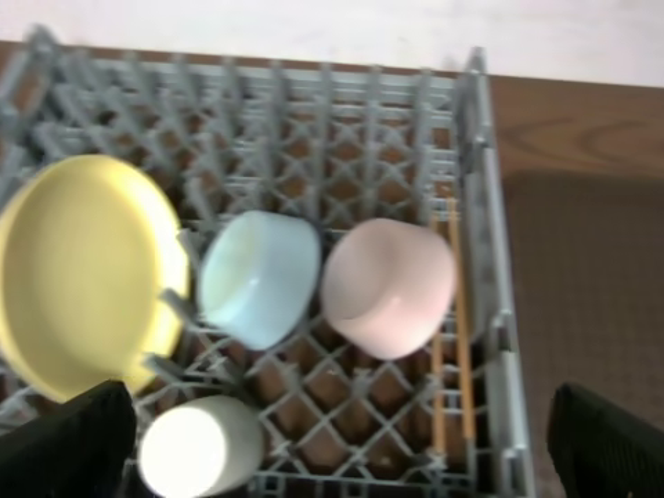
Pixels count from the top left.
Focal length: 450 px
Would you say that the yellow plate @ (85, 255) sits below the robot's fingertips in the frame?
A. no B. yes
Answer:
A
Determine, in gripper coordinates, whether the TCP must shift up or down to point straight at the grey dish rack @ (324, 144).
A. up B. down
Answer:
B
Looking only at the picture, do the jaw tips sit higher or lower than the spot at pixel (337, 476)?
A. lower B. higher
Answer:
B
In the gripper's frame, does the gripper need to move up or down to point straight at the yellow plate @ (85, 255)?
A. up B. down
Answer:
B
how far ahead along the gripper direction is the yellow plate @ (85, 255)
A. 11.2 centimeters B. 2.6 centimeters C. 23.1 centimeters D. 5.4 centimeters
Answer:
C
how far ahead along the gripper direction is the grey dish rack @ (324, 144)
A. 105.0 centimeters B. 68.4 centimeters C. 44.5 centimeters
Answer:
C
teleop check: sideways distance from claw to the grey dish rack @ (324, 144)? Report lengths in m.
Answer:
left: 0.013 meters
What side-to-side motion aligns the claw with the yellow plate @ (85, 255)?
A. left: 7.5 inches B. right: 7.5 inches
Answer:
A
